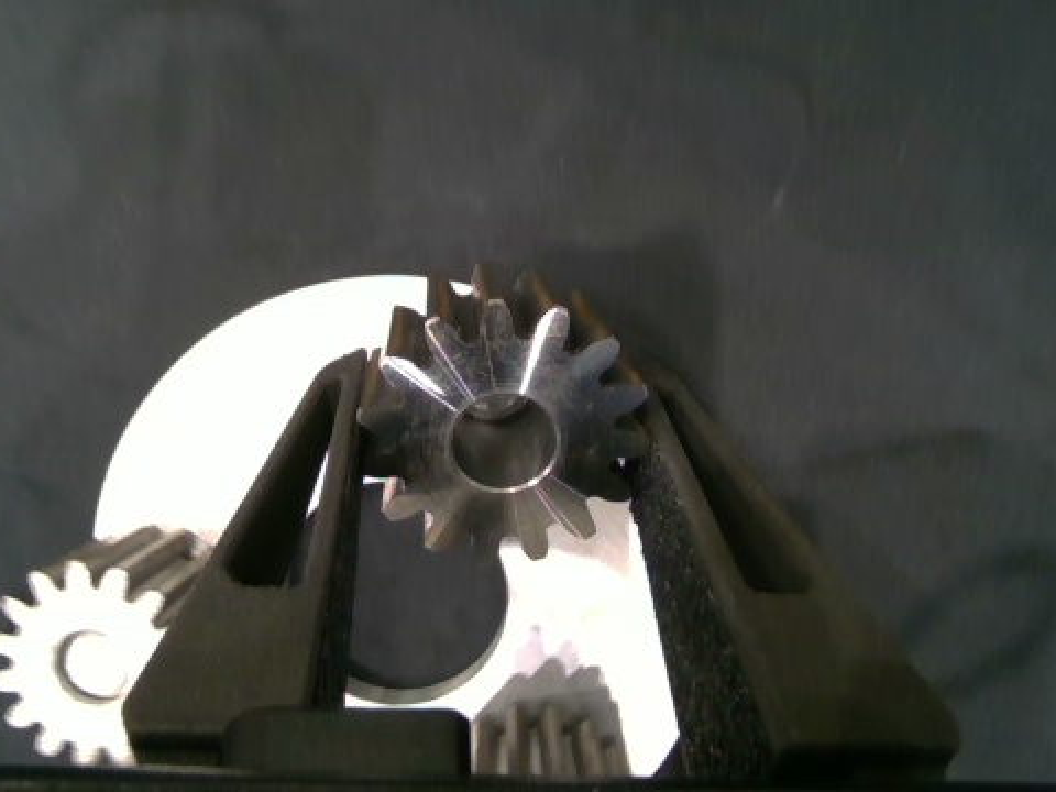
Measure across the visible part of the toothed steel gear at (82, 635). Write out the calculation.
True span ≈ 4.3 cm
Endpoints: (40, 753), (118, 538)
Span in the image = √((118 − 40)² + (753 − 538)²) = 229 px
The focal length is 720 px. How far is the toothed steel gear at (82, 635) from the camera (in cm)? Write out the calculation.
Depth = focal length × true span / span in the image = 720 × 4.3 / 229 = 13.5 cm
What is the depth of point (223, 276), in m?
0.159
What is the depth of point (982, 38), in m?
0.141
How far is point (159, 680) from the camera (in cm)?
6.8
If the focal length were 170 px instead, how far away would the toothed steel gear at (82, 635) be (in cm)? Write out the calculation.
Depth = focal length × true span / span in the image = 170 × 4.3 / 229 = 3.2 cm
